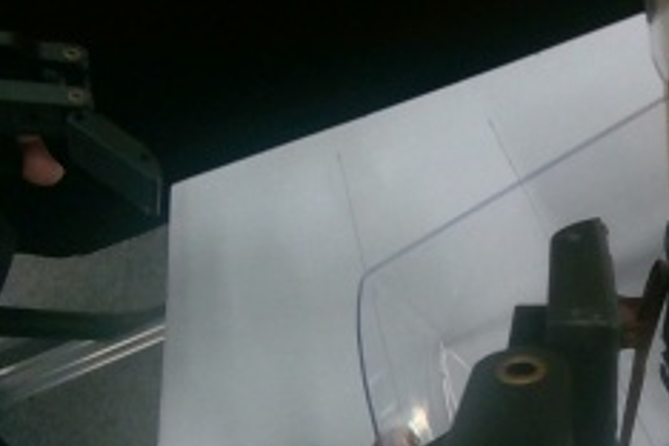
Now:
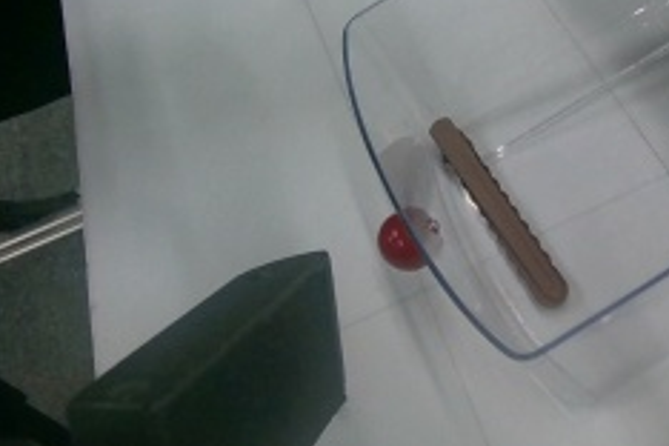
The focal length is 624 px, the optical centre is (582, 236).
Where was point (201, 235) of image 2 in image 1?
[246, 422]
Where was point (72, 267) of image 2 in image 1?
[153, 376]
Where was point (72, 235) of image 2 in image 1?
[155, 347]
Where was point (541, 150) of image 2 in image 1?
hidden
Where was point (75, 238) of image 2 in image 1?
[157, 353]
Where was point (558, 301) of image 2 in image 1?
out of view
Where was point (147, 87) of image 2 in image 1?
[221, 285]
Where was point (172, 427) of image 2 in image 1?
on the gripper
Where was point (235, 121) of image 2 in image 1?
[284, 320]
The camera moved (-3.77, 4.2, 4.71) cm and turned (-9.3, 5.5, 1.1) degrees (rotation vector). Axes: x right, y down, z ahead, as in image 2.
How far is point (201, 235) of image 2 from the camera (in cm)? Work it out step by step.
In image 1: (246, 422)
Lens distortion: small
Without the rotation = (246, 422) rotated by (9.3, -5.5, -1.1) degrees = (181, 330)
Disparity in y = 330 - 235 = 95 px
Pixels from centre = 330 - 236 = 94 px
Depth = (focal length * move down - pixels from centre * move ahead) / disparity = (624 * 4.2 - 94 * 4.71) / 95 = (2620.8 - 442.74) / 95 = 2178.06 / 95 = 22.9 cm
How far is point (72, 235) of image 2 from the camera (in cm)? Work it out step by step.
In image 1: (155, 347)
Lens distortion: small
Without the rotation = (155, 347) rotated by (9.3, -5.5, -1.1) degrees = (71, 258)
Disparity in y = 258 - 235 = 23 px
Pixels from centre = 258 - 236 = 22 px
Depth = (focal length * move down - pixels from centre * move ahead) / disparity = (624 * 4.2 - 22 * 4.71) / 23 = (2620.8 - 103.62) / 23 = 2517.18 / 23 = 109.4 cm
